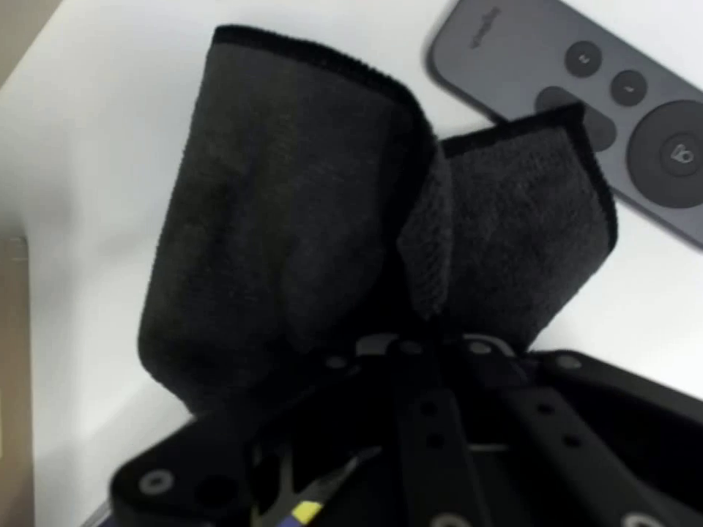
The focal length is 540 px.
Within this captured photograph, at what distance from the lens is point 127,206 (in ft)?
0.673

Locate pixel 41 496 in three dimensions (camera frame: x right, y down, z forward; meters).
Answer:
(-0.127, 0.096, 0.212)

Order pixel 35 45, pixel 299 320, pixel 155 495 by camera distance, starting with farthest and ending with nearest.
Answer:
pixel 35 45 → pixel 299 320 → pixel 155 495

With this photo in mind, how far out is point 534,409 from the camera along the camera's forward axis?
0.099 meters

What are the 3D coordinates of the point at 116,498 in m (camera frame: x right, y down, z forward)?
(-0.035, 0.035, 0.077)

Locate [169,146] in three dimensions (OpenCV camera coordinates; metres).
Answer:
(-0.071, -0.046, 0.204)

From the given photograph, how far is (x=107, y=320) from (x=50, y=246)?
3.7cm

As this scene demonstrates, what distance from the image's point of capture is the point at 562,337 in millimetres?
214

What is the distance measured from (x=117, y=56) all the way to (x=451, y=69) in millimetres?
126

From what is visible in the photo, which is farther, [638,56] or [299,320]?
[638,56]

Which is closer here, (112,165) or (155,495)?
(155,495)

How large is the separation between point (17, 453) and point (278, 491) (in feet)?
0.502

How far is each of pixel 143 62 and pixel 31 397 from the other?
5.53 inches

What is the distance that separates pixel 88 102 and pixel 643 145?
0.685ft

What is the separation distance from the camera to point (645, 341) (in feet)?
0.710

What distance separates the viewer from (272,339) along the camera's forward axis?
161 mm

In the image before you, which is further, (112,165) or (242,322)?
(112,165)

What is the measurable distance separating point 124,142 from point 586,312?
0.625 feet

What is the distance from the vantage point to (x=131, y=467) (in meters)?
0.086

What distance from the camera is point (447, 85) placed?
0.665 feet

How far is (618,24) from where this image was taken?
207 millimetres

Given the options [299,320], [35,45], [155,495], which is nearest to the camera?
[155,495]

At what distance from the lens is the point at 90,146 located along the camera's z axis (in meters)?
0.203
